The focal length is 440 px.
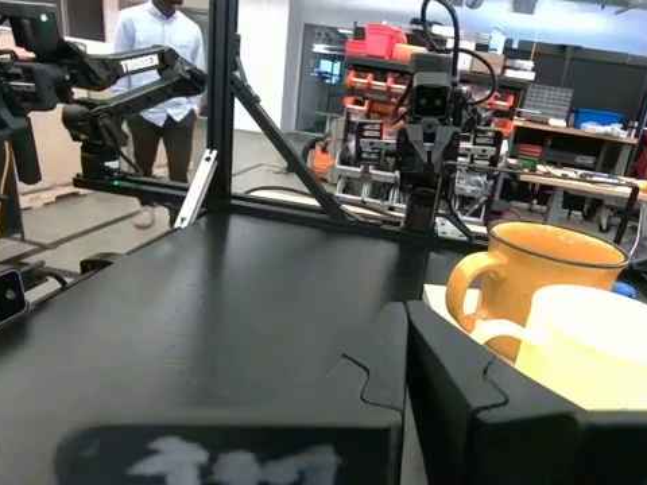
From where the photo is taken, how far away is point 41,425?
0.986ft

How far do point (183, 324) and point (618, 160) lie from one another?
13.595 ft

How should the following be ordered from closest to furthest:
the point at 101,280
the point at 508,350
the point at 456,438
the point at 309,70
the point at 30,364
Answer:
the point at 456,438, the point at 508,350, the point at 30,364, the point at 101,280, the point at 309,70

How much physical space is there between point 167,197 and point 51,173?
2824 mm

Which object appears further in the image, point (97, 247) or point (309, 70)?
point (309, 70)

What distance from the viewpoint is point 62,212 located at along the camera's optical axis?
3.205 meters

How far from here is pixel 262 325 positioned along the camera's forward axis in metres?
0.441

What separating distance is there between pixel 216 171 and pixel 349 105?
172.2 centimetres

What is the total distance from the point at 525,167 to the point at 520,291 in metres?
2.192

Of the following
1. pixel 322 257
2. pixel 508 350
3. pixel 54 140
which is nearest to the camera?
pixel 508 350

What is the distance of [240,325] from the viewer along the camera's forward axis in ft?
1.436

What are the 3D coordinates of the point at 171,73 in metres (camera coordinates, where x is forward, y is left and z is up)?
(0.823, 0.275, 0.309)

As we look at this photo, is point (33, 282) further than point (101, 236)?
No

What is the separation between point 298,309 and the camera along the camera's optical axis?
48.0cm

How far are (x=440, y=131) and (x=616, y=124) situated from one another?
3.889 metres

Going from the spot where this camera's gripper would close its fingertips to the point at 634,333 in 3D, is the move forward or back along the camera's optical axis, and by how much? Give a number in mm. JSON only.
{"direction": "forward", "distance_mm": 102}

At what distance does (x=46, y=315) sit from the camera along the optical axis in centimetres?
42.4

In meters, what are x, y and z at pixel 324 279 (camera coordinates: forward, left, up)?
(0.556, -0.002, -0.047)

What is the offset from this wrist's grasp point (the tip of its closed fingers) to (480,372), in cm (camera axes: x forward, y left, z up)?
(-4.1, -0.4, -0.1)

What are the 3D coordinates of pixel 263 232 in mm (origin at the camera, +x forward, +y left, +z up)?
(694, 91, 16)

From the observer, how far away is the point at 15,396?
32.3cm

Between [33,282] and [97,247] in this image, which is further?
[97,247]

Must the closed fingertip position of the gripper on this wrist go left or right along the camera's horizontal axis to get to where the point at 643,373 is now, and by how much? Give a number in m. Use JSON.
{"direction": "right", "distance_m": 0.128}

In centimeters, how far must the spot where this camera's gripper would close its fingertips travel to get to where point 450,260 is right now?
57.9

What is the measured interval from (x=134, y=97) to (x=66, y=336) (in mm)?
538

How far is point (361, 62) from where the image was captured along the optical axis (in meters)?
2.207

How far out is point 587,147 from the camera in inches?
141.06
